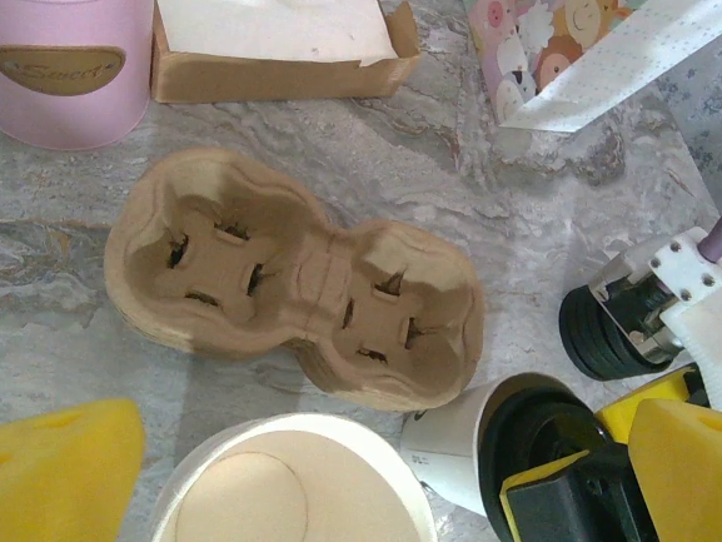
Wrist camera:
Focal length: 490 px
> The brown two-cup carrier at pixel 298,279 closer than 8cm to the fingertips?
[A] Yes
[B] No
B
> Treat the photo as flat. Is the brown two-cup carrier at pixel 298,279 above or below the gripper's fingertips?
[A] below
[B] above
B
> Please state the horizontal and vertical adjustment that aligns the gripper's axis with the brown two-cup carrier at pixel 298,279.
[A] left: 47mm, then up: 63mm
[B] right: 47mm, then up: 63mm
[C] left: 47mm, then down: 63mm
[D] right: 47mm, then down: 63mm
C
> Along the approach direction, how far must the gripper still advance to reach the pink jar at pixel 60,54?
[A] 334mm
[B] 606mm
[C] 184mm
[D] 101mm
C
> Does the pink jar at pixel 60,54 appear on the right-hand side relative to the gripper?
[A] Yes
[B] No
B
